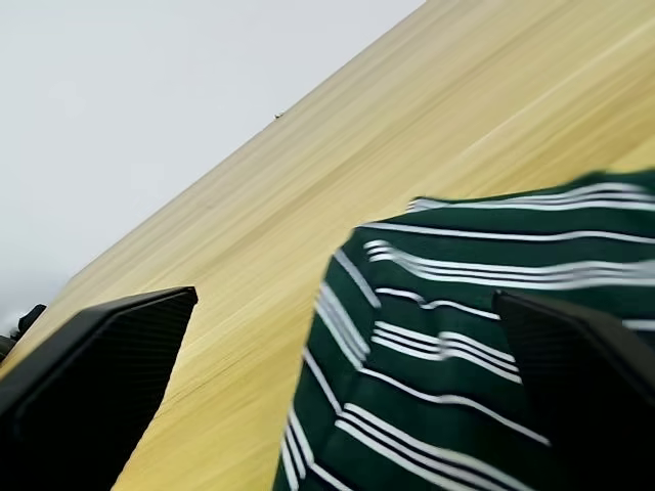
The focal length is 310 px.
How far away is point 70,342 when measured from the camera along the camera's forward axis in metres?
0.053

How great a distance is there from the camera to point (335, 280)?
0.599ft

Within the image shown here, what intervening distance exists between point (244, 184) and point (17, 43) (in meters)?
0.549

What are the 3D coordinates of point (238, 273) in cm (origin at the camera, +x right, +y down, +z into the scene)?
(-8.1, 0.8, 26.8)

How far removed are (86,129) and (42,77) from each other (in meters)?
0.110

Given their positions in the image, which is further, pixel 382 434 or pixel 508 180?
pixel 508 180

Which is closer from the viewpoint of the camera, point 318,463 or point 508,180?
point 318,463

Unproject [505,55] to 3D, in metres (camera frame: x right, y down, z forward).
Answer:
(0.153, -0.186, 0.275)

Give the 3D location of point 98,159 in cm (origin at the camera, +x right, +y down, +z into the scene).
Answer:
(-52.7, -23.9, 70.0)

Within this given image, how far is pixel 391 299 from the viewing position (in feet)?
0.493

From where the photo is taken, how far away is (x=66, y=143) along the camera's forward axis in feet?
2.182

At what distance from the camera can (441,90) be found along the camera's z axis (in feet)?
0.986

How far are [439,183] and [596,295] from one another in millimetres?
115

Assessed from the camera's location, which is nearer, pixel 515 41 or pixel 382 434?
pixel 382 434

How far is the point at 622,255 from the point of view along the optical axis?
0.108 meters

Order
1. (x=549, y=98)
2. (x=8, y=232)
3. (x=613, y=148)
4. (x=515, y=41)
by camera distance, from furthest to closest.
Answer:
1. (x=8, y=232)
2. (x=515, y=41)
3. (x=549, y=98)
4. (x=613, y=148)

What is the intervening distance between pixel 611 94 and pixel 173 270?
0.411 m

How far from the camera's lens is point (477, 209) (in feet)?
0.524

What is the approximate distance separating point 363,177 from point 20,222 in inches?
35.62

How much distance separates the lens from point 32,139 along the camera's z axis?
2.117 feet

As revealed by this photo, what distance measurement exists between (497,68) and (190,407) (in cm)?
34.9

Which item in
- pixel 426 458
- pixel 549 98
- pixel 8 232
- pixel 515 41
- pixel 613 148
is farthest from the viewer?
pixel 8 232

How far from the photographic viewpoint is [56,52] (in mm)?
575
